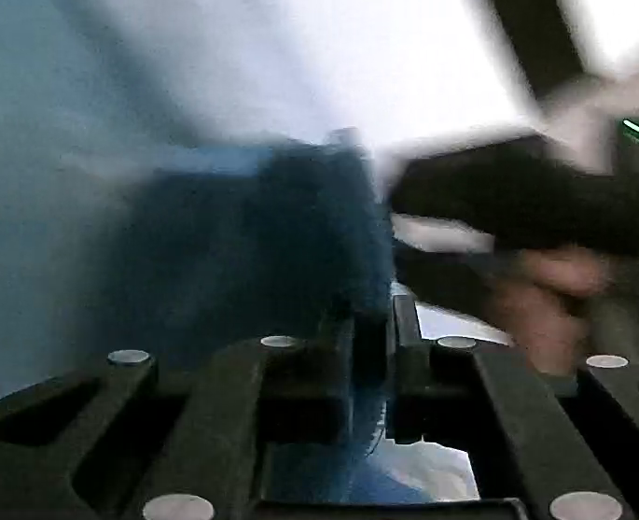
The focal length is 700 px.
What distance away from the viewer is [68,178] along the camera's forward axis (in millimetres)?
237

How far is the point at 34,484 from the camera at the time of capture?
68 mm

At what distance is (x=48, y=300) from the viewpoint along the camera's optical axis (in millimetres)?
203

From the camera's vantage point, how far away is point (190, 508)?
0.219ft

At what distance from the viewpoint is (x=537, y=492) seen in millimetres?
68

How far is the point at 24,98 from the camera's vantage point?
22.8cm

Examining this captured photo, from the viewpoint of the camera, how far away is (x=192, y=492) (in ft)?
0.229

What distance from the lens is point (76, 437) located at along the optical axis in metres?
0.078

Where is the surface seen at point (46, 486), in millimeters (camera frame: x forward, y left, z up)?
(68, 29, -25)

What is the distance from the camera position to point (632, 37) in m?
1.961
